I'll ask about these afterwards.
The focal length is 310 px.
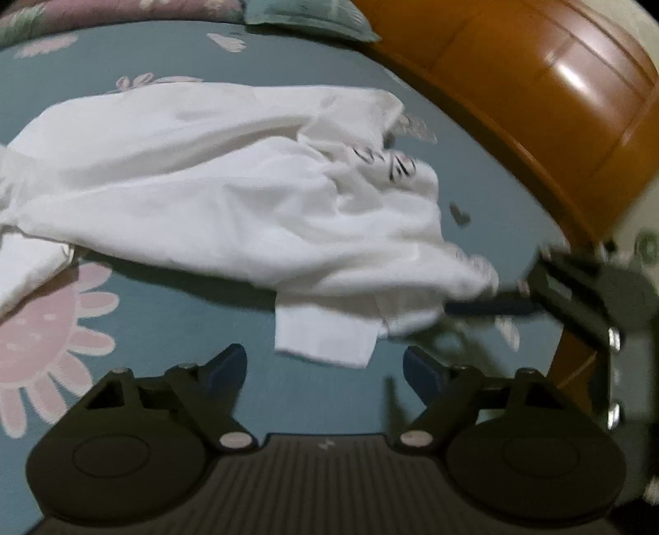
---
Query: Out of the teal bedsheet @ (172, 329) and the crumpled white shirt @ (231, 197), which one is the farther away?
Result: crumpled white shirt
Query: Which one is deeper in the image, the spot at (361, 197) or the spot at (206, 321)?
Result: spot at (361, 197)
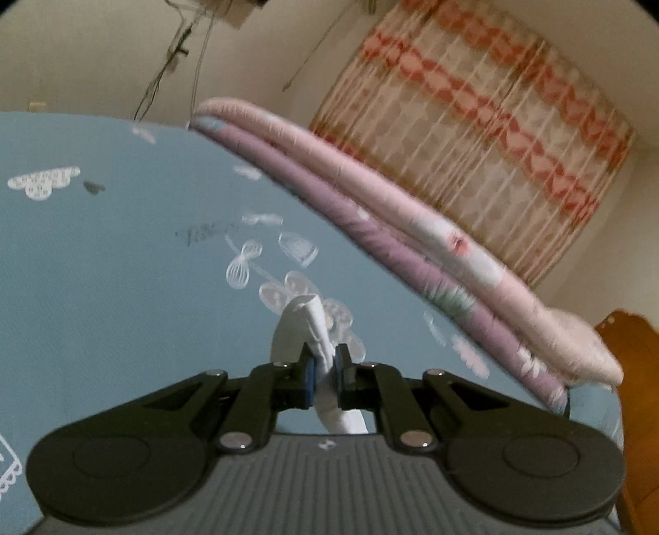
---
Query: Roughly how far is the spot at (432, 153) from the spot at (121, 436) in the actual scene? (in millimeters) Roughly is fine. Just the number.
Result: 2349
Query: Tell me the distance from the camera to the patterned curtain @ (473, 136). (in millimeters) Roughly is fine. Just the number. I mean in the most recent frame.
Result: 1900
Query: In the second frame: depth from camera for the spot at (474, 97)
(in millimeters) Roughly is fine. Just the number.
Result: 1803
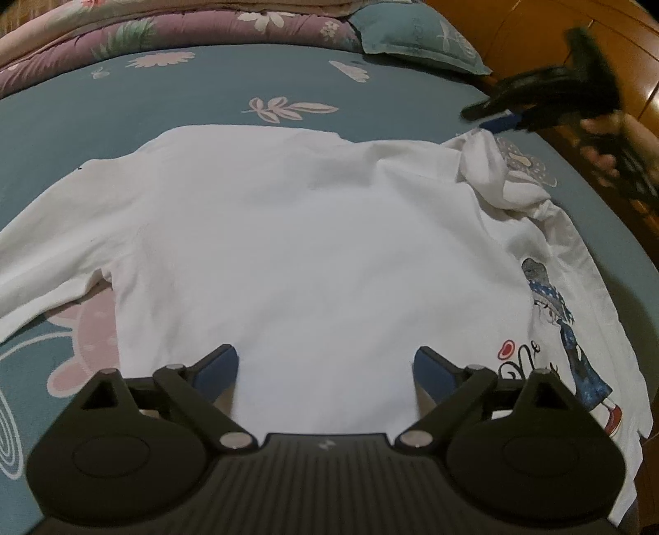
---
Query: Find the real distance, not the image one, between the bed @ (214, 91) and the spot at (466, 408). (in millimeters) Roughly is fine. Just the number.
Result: 423
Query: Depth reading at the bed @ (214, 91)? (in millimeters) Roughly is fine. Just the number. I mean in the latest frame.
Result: 329
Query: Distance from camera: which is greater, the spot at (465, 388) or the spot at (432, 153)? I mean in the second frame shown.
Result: spot at (432, 153)
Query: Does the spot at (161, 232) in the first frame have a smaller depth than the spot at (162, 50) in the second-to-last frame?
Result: Yes
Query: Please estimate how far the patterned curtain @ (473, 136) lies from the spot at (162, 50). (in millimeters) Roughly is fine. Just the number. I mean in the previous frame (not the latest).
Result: 2046
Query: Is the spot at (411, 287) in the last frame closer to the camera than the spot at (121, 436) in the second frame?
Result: No
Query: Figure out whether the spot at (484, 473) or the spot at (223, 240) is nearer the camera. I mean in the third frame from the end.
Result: spot at (484, 473)
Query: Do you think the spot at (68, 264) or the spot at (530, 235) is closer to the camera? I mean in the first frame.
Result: spot at (68, 264)
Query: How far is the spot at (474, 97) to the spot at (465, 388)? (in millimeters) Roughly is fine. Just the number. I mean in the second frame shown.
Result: 2438
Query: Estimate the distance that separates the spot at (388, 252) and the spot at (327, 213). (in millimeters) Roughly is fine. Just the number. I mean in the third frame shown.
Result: 50
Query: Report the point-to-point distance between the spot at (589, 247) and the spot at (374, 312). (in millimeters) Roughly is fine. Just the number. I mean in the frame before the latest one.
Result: 2502
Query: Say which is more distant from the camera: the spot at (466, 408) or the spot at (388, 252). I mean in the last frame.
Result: spot at (388, 252)
